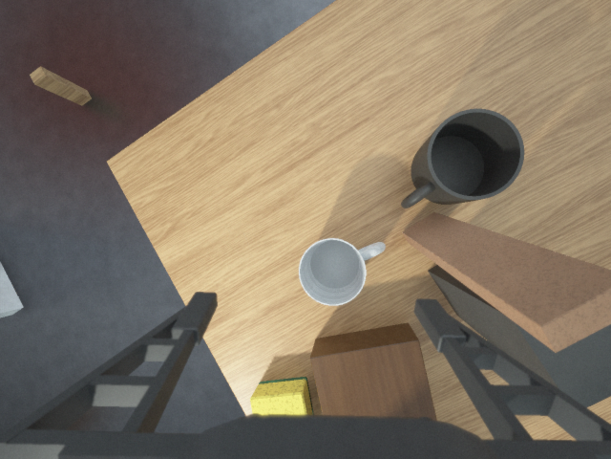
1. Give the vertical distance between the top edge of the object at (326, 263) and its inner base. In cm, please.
about 6.5 centimetres
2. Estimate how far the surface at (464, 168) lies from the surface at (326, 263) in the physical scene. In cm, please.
about 19.6 centimetres
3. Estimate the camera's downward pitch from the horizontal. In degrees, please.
about 82 degrees
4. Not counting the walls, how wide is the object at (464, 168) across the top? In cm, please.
about 7.8 centimetres
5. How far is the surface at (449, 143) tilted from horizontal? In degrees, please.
about 0 degrees
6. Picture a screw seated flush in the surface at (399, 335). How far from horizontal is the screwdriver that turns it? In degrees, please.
about 0 degrees
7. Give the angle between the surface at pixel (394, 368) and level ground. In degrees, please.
about 0 degrees
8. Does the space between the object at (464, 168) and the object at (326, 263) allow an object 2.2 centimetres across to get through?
yes
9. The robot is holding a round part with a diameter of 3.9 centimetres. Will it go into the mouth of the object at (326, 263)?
yes
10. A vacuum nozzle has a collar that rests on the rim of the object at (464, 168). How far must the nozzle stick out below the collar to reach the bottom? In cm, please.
about 7.2 centimetres
